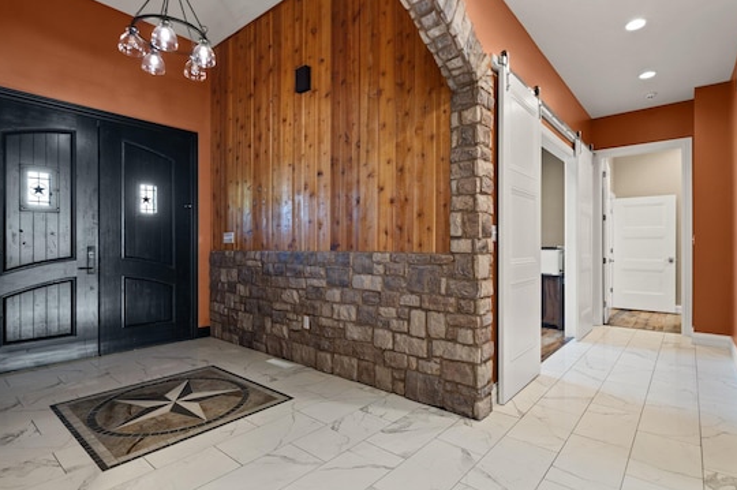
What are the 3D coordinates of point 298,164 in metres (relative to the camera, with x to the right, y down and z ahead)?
(-0.65, -0.74, 3.67)

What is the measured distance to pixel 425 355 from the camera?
269 centimetres

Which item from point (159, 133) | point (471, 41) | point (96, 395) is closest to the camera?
point (471, 41)

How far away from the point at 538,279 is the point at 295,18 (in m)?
3.23

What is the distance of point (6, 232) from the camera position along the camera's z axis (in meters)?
3.41

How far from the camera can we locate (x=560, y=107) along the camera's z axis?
14.2 feet

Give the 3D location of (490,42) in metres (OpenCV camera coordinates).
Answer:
(0.88, -1.46, 2.87)

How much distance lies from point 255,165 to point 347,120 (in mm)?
1388

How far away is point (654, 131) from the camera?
5.19 m

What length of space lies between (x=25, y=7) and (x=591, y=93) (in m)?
5.91

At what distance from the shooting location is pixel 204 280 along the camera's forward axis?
473cm

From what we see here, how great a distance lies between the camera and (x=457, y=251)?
8.40 feet

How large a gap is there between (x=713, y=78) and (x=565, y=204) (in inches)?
81.6

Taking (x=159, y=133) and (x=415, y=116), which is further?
(x=159, y=133)

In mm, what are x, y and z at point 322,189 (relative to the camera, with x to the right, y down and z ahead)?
(-394, -482, 3431)

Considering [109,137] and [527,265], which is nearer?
[527,265]

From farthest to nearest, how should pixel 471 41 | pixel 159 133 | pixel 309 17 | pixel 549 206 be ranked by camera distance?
pixel 549 206
pixel 159 133
pixel 309 17
pixel 471 41

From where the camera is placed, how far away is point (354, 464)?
193cm

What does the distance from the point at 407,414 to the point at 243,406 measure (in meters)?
1.12

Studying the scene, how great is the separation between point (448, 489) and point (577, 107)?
4.99 meters

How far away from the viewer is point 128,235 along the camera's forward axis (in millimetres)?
4129

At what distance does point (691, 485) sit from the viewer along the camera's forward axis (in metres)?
1.76
